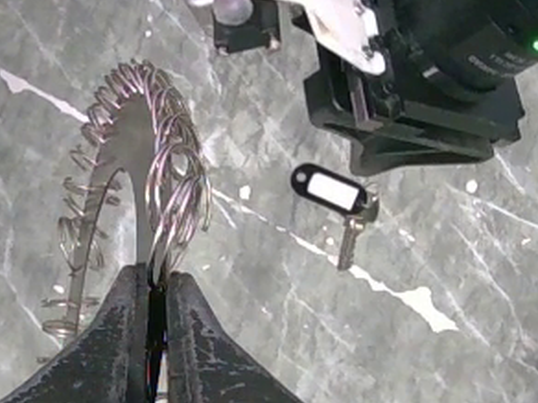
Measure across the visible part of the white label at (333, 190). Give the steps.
Actual size ≈ 3.1 cm
Edge pixels: (309, 179), (354, 200)
Size in the image = √((354 − 309)² + (200 − 179)²) = 50 px
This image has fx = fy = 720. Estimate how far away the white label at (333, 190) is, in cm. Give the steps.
Depth = focal length × actual size / size in the image = 720 × 3.1 / 50 = 44.6 cm
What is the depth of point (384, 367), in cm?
43.1
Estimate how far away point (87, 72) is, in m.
0.466
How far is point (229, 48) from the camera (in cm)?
26.3
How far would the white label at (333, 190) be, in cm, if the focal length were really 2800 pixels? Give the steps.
Depth = focal length × actual size / size in the image = 2800 × 3.1 / 50 = 173.6 cm
